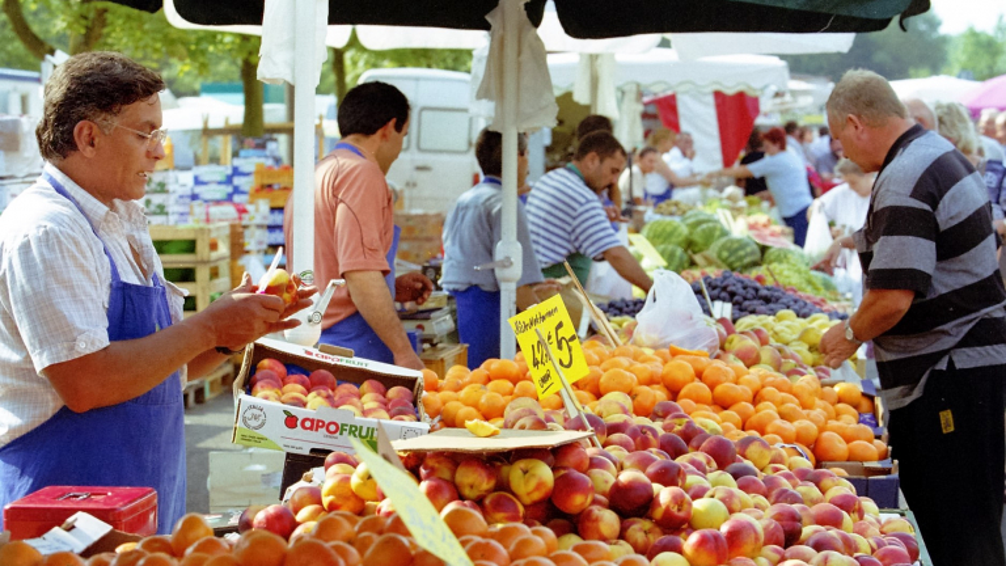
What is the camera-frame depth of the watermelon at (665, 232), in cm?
832.8
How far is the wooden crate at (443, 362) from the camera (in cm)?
481.2
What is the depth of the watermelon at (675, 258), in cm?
789.5
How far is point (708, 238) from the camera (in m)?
8.250
